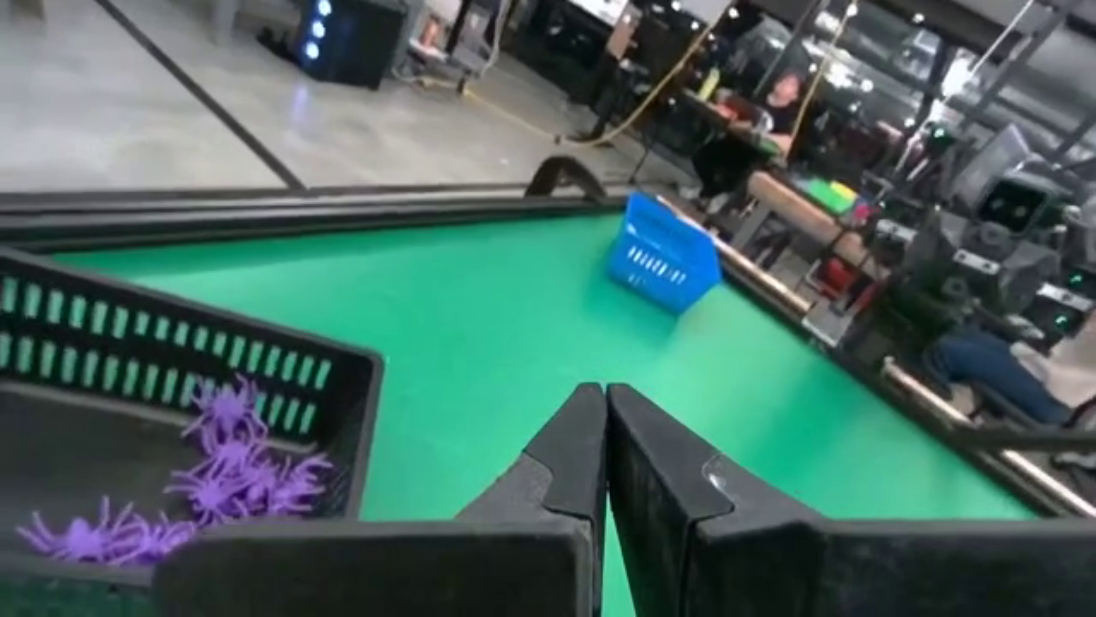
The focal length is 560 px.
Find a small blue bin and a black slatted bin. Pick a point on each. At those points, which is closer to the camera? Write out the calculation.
Small blue bin: at (663, 259), depth ~ 56.7 cm
Black slatted bin: at (112, 348), depth ~ 21.2 cm
Comparison: 21.2 < 56.7
Answer: black slatted bin
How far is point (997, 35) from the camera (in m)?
4.252
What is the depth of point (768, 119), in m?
4.616
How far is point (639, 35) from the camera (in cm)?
477.9
